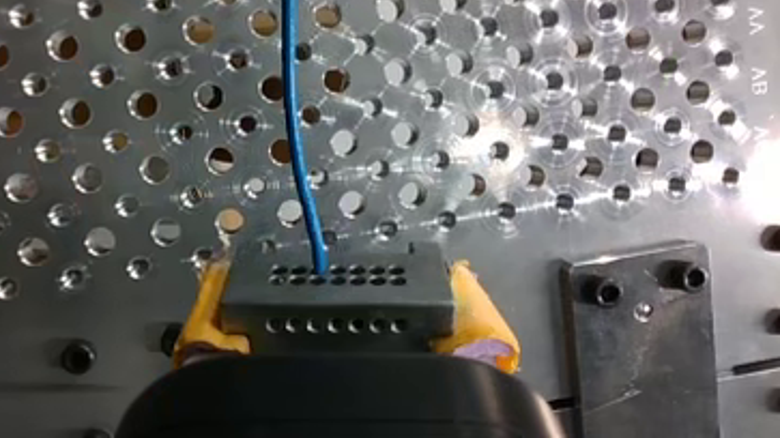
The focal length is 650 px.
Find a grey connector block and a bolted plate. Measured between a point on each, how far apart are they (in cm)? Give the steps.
Grey connector block: pixel (338, 301), depth ≈ 11.8 cm
Bolted plate: pixel (634, 336), depth ≈ 21.9 cm
Difference in the image plane ≈ 10.6 cm
Depth difference = 21.9 - 11.8 = 10.1 cm
Total distance = sqrt(difference in the image plane^2 + depth difference^2) = sqrt(10.6^2 + 10.1^2) = 14.6 cm
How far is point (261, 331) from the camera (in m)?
0.119
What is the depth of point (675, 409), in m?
0.224
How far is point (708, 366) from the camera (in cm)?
22.3
